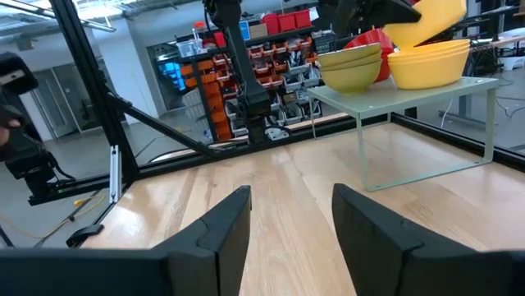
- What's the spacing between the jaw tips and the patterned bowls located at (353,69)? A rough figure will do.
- 413 millimeters
